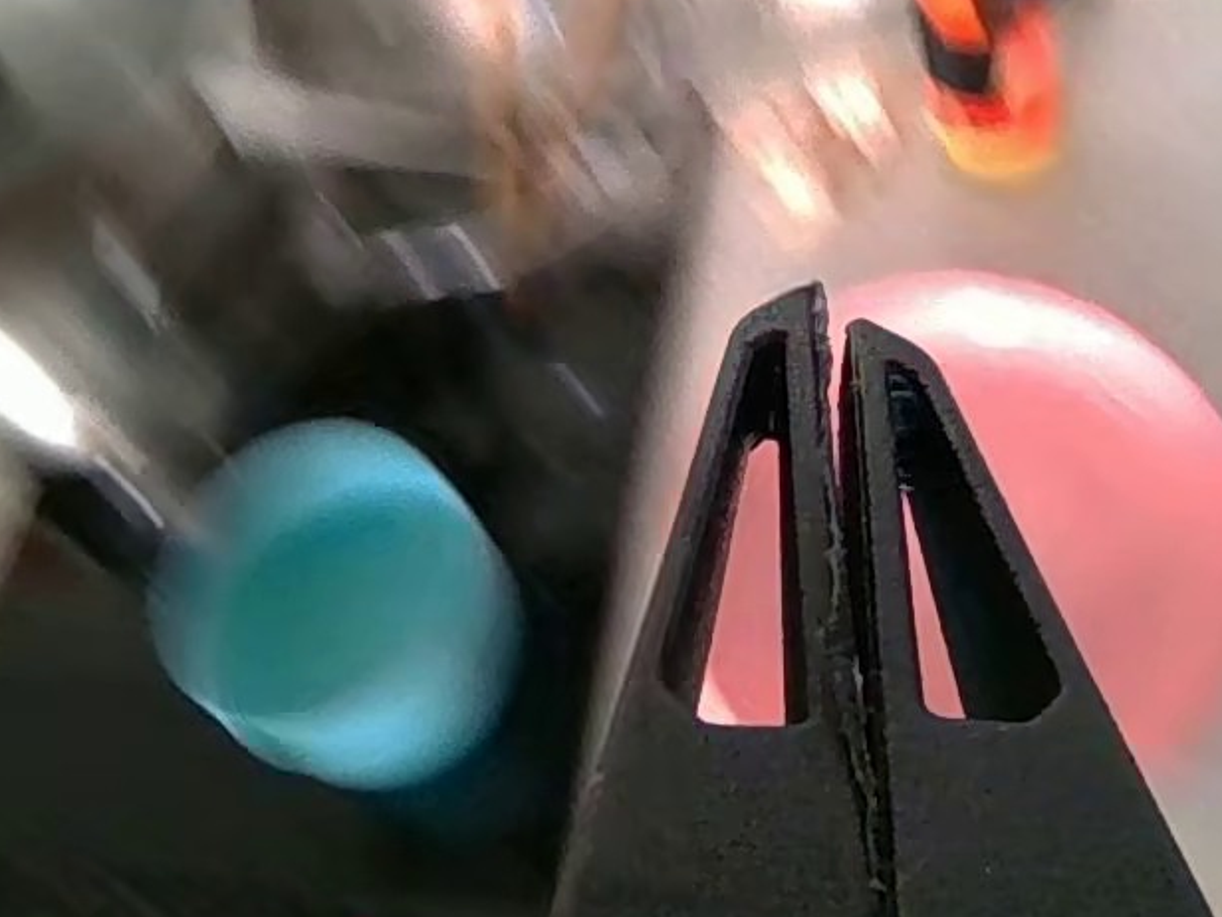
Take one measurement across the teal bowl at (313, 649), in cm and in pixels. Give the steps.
Actual span ≈ 11.4 cm
Opposite edges: (237, 737), (453, 489)
Apparent span = √((453 - 237)² + (737 - 489)²) = 329 px
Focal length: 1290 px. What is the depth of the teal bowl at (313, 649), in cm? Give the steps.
Depth = focal length · actual span / apparent span = 1290 · 11.4 / 329 = 44.7 cm
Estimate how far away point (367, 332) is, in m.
0.577
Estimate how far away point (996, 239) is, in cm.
52.3
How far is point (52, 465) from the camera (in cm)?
56.6
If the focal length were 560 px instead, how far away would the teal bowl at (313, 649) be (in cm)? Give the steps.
Depth = focal length · actual span / apparent span = 560 · 11.4 / 329 = 19.4 cm
